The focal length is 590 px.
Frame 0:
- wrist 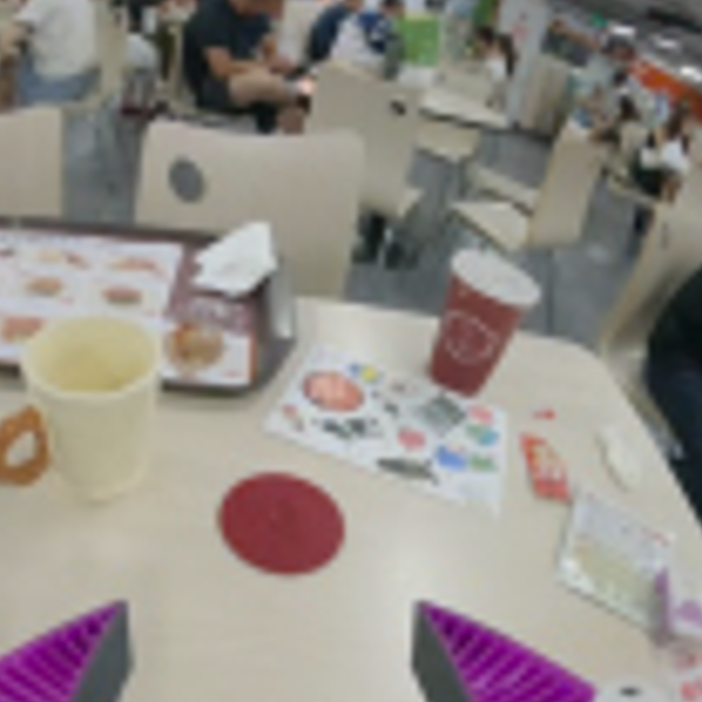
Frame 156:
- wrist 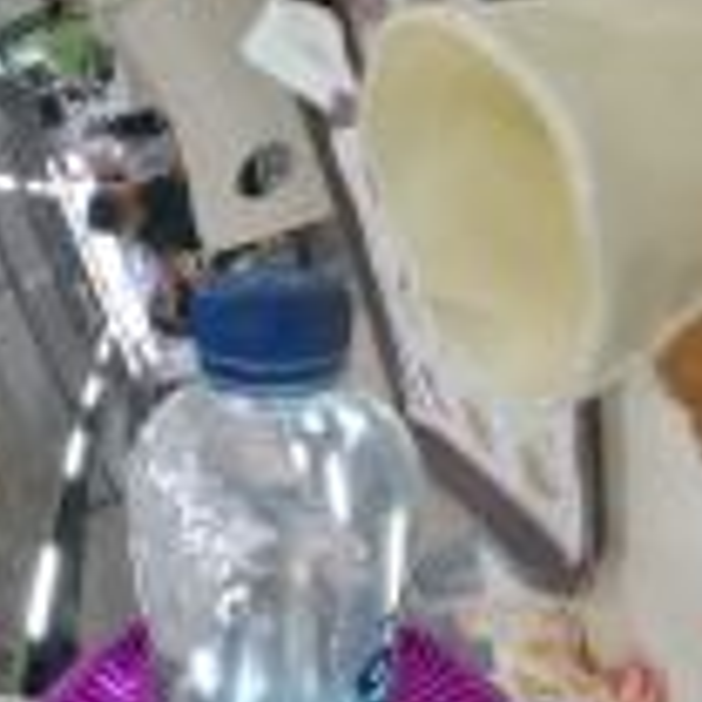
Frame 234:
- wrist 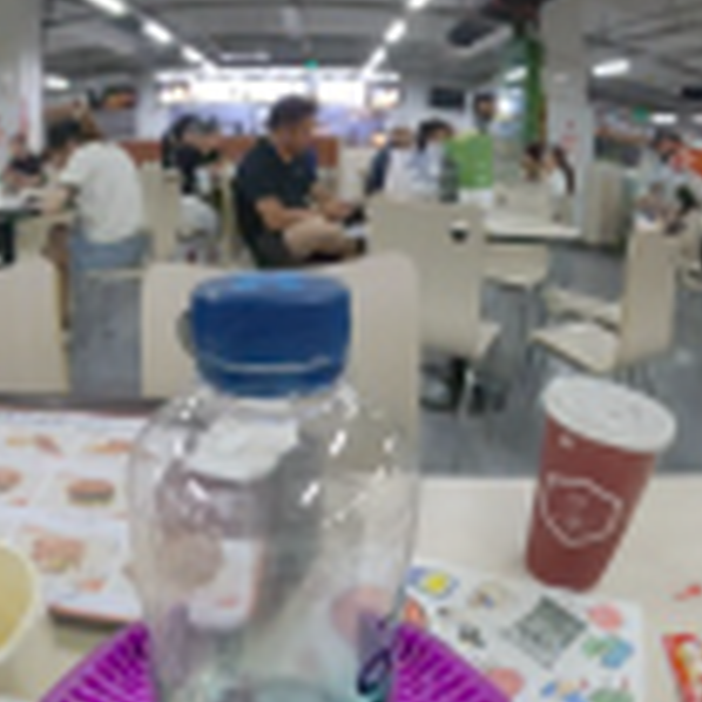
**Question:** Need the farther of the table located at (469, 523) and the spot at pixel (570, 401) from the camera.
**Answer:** The table located at (469, 523).

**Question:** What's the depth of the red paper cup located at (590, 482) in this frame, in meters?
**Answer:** Around 0.319 meters.

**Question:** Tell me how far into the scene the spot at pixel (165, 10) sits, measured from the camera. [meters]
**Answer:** Around 6.412 meters.

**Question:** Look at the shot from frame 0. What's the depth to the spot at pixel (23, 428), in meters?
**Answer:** Around 0.310 meters.

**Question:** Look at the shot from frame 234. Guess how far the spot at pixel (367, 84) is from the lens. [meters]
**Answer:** Around 7.187 meters.

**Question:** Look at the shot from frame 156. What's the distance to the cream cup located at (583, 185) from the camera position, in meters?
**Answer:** Around 0.086 meters.

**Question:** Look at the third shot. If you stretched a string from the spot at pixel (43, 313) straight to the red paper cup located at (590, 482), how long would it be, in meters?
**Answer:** Around 0.664 meters.

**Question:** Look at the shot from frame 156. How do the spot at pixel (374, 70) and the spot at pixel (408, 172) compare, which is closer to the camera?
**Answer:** The spot at pixel (374, 70).

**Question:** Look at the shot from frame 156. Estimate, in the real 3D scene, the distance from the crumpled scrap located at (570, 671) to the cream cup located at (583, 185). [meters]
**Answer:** Around 0.351 meters.

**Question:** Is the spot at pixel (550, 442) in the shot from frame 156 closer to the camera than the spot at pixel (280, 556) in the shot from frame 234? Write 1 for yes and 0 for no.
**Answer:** 0

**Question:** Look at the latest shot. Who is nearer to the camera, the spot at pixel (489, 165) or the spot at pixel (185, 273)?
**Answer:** The spot at pixel (185, 273).

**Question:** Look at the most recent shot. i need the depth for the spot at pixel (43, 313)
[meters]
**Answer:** Around 0.690 meters.

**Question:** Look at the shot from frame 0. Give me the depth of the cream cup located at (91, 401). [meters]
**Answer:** Around 0.314 meters.

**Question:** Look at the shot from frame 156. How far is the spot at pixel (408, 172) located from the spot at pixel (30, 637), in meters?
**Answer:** Around 4.208 meters.

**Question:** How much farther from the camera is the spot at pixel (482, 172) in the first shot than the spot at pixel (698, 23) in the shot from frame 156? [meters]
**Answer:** 2.511 meters.

